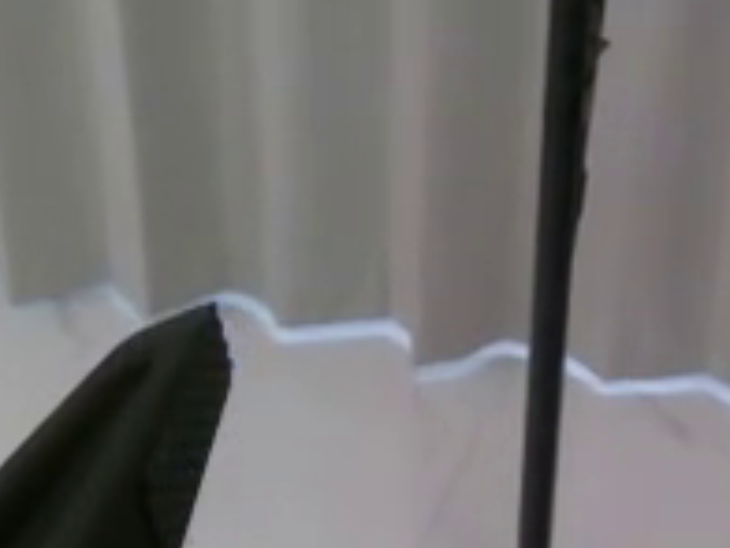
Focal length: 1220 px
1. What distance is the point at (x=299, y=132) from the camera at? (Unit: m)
Approximately 1.514 m
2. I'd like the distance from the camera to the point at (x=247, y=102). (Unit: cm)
Approximately 154.5 cm
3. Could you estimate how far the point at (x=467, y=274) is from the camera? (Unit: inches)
Approximately 59.4 in
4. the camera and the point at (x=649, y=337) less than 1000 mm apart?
No
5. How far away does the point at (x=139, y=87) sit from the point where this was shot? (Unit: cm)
Approximately 153.1 cm
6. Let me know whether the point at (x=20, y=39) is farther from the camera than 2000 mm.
No
